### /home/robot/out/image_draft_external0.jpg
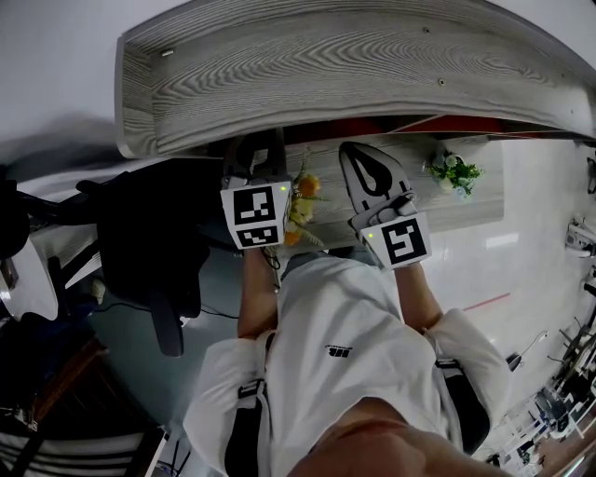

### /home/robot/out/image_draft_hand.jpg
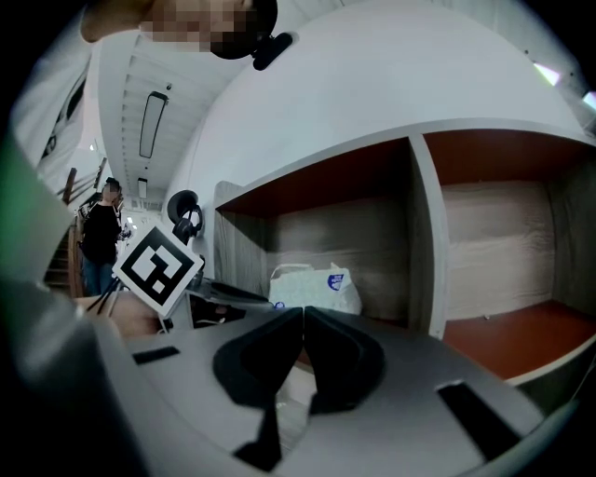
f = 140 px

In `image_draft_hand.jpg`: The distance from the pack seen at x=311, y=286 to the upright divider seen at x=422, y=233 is 14.3 cm.
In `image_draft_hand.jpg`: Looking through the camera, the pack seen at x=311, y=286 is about 18.6 cm away.
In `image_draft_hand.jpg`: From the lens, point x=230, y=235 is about 25.9 cm away.
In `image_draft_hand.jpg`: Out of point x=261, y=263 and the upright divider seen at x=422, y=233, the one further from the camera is point x=261, y=263.
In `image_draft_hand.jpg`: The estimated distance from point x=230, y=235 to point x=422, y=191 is 29.1 cm.
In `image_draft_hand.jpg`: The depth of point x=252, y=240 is 30.3 cm.
